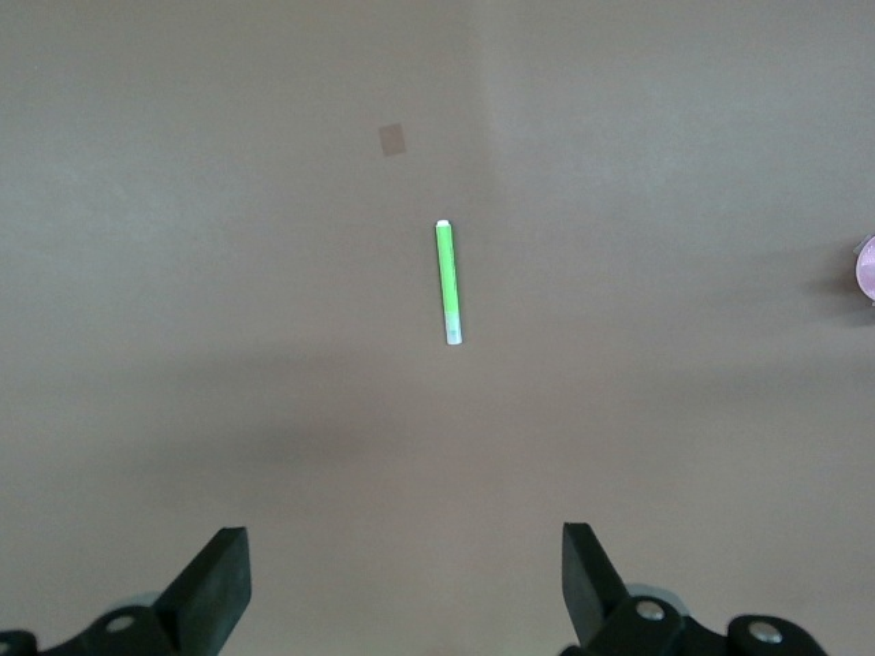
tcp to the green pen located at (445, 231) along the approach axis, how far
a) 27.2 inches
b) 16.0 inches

b

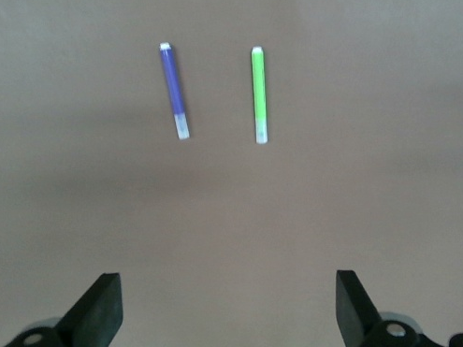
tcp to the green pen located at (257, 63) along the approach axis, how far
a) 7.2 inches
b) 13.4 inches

b

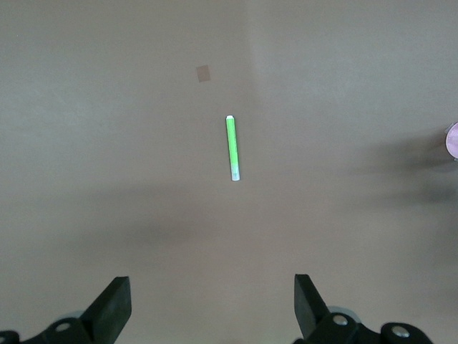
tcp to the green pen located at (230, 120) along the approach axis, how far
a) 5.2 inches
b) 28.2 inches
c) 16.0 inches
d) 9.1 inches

c

